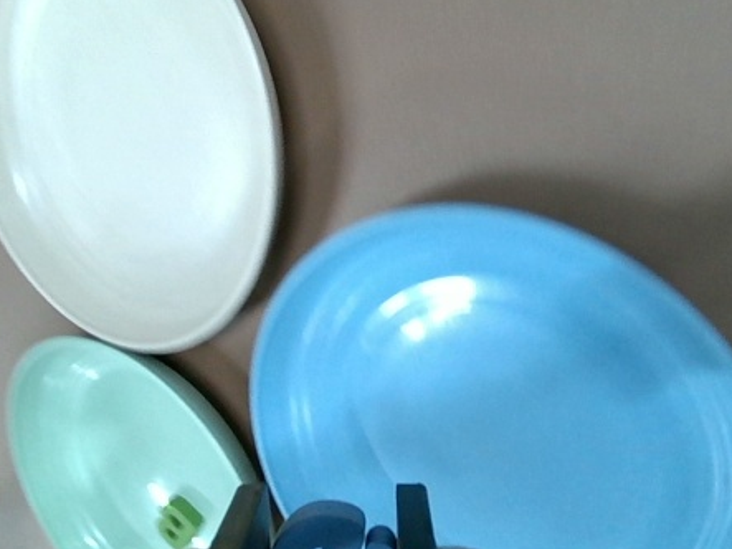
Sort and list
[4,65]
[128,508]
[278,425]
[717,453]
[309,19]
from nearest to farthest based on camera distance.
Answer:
[717,453] → [309,19] → [278,425] → [4,65] → [128,508]

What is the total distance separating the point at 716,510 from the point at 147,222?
0.259 metres

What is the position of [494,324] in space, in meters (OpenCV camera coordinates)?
(0.045, 0.018, 0.224)

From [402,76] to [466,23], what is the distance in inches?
1.13

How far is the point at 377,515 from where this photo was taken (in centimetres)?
27.2

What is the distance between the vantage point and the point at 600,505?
0.737 feet

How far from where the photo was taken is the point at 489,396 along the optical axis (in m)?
0.234

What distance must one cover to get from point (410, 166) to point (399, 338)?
2.56 inches

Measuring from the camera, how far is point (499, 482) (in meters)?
0.243

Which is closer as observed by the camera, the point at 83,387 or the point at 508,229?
the point at 508,229

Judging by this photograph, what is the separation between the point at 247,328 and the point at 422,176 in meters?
0.118

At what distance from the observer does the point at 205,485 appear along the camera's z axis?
338 millimetres

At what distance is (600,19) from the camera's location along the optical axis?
19.0cm

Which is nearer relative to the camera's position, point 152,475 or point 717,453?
point 717,453

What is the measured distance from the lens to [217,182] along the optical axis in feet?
0.899

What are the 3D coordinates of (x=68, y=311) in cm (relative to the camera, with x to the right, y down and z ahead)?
(-15.7, 2.0, 33.8)

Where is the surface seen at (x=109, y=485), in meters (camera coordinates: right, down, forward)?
(-0.157, 0.129, 0.389)

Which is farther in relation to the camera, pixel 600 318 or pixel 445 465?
pixel 445 465

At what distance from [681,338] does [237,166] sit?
0.178m

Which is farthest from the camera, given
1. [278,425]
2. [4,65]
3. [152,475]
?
[152,475]

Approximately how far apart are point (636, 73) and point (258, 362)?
0.172 meters

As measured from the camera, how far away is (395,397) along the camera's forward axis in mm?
256

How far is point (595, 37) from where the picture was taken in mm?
191
